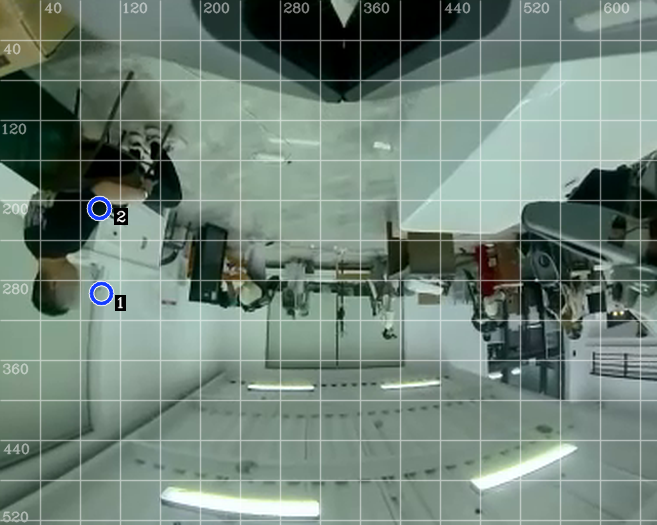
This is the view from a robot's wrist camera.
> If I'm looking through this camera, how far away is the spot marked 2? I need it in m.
The camera sees the spot marked 2 at a depth of 0.86 m.
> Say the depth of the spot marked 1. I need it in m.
The spot marked 1 has a depth from the camera of 2.18 m.
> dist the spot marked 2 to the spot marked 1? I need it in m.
In the real scene, the spot marked 2 and the spot marked 1 are separated by 1.98 m, point to point.
